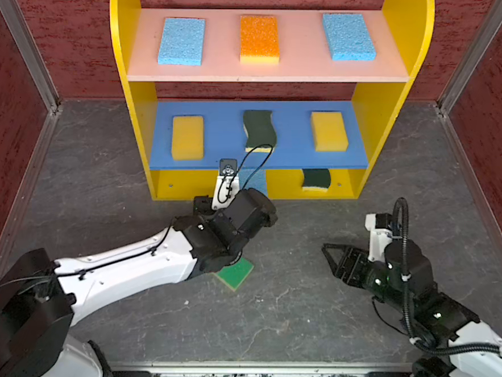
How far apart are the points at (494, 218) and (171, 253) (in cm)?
90.2
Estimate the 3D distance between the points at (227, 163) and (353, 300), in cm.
42.3
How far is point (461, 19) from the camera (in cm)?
104.7
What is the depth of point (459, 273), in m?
0.91
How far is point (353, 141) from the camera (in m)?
0.95
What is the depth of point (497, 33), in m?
1.04
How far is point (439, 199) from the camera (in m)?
1.03
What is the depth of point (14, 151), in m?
1.08
